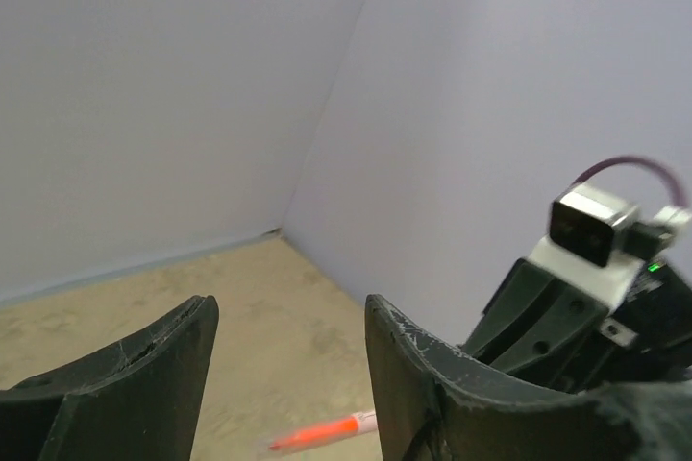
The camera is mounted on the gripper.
The orange pen at x=314, y=436: nearer than 5 inches to the end effector's fingertips?
=> yes
